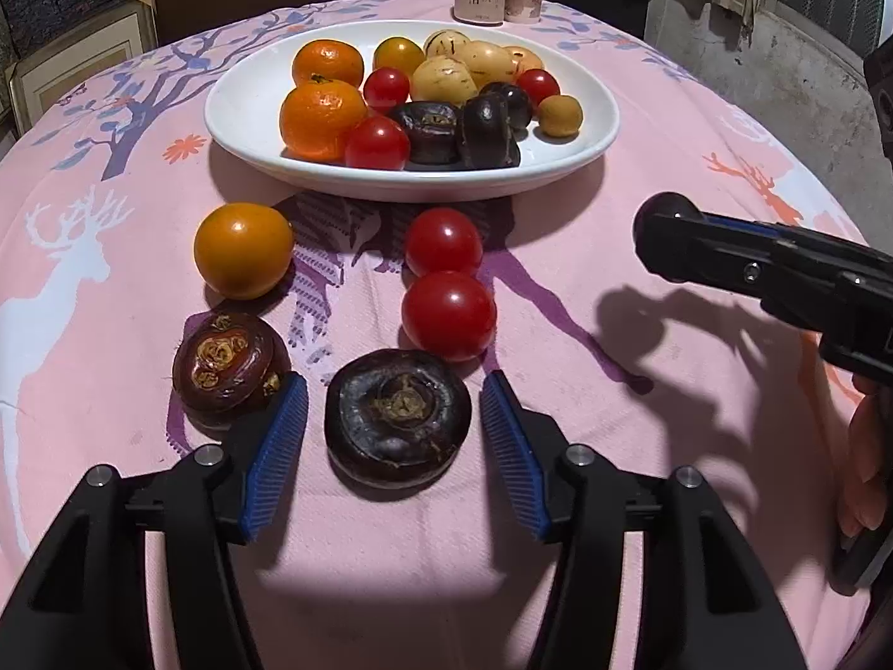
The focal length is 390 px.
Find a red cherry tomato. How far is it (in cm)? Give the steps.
Location: (450, 314)
Edge pixels: (402, 316), (496, 316)
Apparent size = 496 - 402 = 94 px
Physical size ≈ 3.0 cm
Depth = focal length * physical size / apparent size = 390 * 3.0 / 94 = 12.4 cm
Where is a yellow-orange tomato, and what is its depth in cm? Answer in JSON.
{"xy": [242, 242], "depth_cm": 13.1}
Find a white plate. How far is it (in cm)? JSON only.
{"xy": [242, 102], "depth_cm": 22.4}
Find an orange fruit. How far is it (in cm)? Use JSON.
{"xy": [334, 59], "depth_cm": 21.1}
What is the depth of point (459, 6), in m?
0.400
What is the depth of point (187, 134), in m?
0.240
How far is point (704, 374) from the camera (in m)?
0.120
